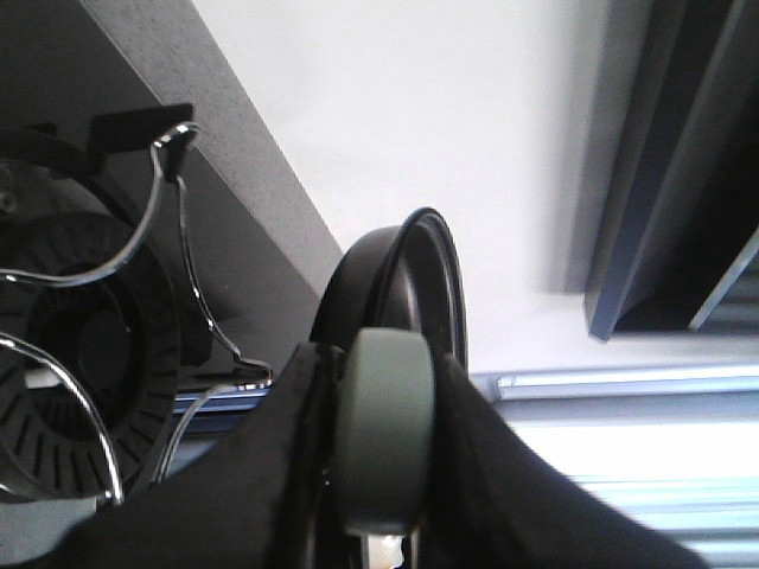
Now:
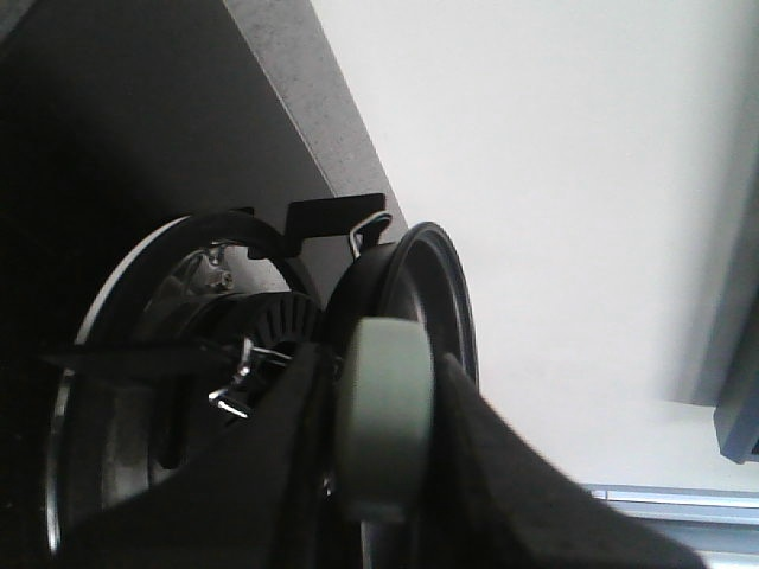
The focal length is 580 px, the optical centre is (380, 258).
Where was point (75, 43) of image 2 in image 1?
out of view
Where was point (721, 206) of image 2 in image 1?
[572, 103]
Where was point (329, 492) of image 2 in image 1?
on the gripper
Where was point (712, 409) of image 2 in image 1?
[581, 297]
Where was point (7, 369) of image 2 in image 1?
out of view
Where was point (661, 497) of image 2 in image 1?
[544, 379]
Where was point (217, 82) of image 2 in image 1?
out of view
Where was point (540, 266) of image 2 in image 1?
[412, 171]
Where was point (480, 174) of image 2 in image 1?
[340, 78]
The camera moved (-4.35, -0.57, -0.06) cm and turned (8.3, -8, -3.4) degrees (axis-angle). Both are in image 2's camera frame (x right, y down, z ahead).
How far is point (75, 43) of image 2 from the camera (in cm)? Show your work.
Same point in image 1: out of view, so can't triangulate
Depth by eye: about 19.1 cm
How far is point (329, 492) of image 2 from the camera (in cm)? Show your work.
Same point in image 1: it moves with the camera, so can't triangulate
Depth by eye: about 10.5 cm
